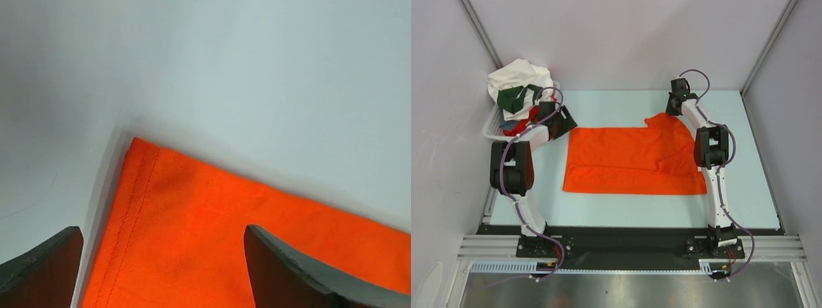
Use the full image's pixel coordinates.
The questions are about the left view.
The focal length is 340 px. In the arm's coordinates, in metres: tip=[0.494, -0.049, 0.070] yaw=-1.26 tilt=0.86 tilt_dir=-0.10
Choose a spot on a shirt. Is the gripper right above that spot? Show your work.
Shirt: at (171, 287)
Going straight down, the gripper lands at: (123, 213)
Gap right in the image ≈ 0.030 m
Gap up in the image ≈ -0.051 m
Image right, in the arm's axes = (cos(yaw), sin(yaw)) = (cos(-1.26), sin(-1.26)) = (0.306, -0.952)
Image up, in the arm's axes = (-sin(yaw), cos(yaw)) = (0.952, 0.306)
Move = gap right × image right + gap up × image up = 0.030 × (0.306, -0.952) + (-0.051) × (0.952, 0.306) = (-0.039, -0.044) m
New position = tip + move = (0.494, -0.049) + (-0.039, -0.044) = (0.455, -0.093) m
Length of the move = √((-0.039)² + (-0.044)²) = 0.059 m
Lined up (within 0.02 m)? 0.059 ≥ 0.02, so no
